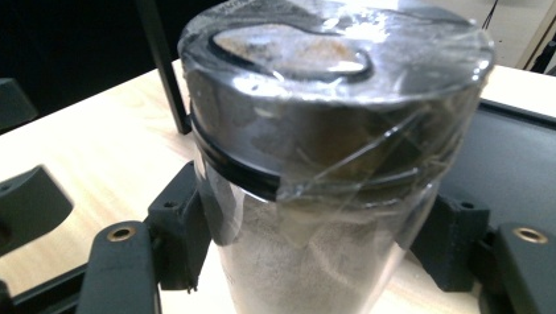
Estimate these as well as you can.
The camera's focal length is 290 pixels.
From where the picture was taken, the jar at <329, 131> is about 4.9 centimetres away.
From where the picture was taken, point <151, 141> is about 26.6 centimetres away.
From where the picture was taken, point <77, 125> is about 28.6 centimetres away.
